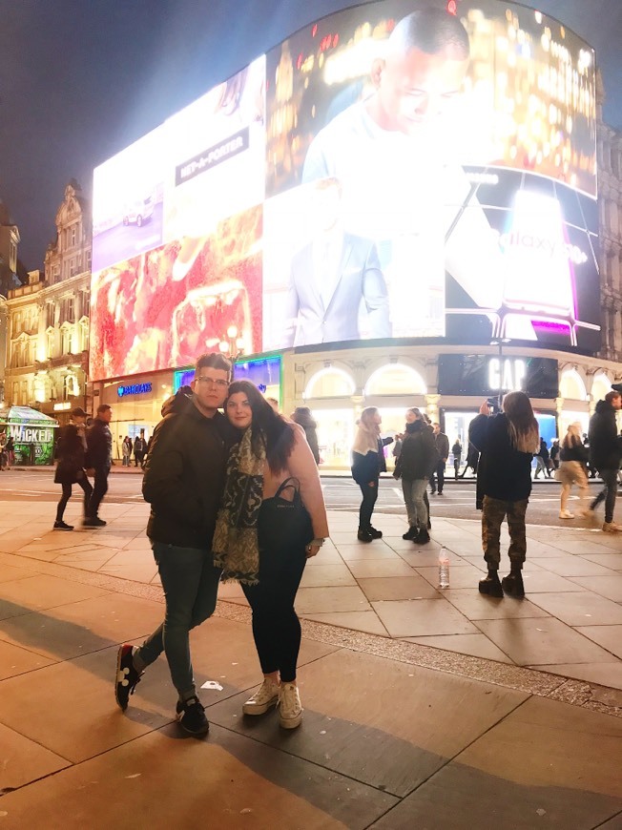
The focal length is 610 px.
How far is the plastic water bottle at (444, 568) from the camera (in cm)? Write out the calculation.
Edges: (444, 548), (444, 589)
Physical size: about 40.0 cm
Size in the image = 589 - 548 = 41 px
Distance = focal length * physical size / size in the image = 610 * 40.0 / 41 = 595.1 cm
